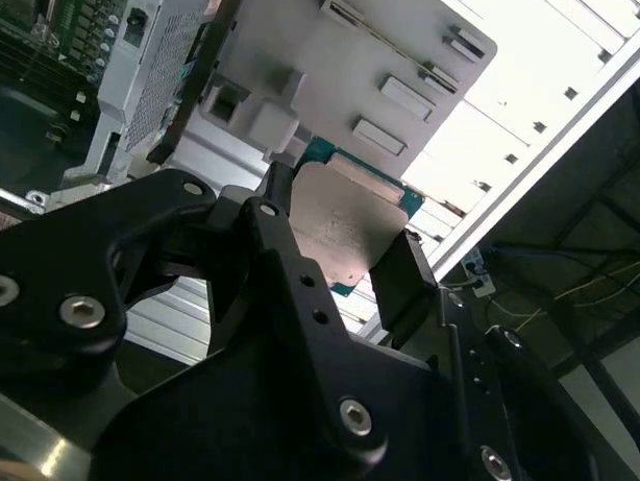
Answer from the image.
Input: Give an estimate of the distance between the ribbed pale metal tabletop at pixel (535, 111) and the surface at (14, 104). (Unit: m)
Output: ~0.508 m.
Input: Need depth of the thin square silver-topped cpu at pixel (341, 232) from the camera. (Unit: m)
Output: ~0.146 m.
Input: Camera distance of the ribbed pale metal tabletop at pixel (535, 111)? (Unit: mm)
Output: ~414 mm.
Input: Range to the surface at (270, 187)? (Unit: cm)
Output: ~12.6 cm.
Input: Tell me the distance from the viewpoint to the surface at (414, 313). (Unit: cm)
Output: ~12.5 cm.
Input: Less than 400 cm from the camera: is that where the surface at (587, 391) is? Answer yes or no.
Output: Yes.
